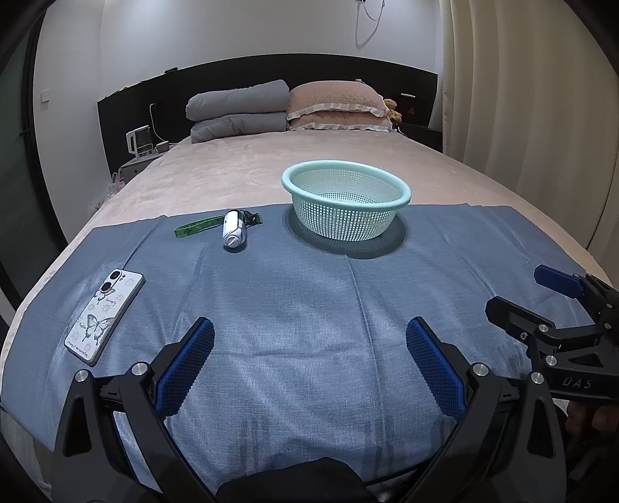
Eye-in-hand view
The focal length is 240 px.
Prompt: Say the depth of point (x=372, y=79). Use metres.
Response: The camera is 1.455 m from point (x=372, y=79).

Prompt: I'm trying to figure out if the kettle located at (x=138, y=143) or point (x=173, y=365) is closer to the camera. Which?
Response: That's point (x=173, y=365).

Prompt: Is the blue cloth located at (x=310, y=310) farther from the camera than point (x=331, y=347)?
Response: yep

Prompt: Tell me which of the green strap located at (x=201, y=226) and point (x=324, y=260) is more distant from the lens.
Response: It's the green strap located at (x=201, y=226).

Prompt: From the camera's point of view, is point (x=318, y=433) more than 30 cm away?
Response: nope

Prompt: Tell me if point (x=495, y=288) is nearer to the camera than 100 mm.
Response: nope

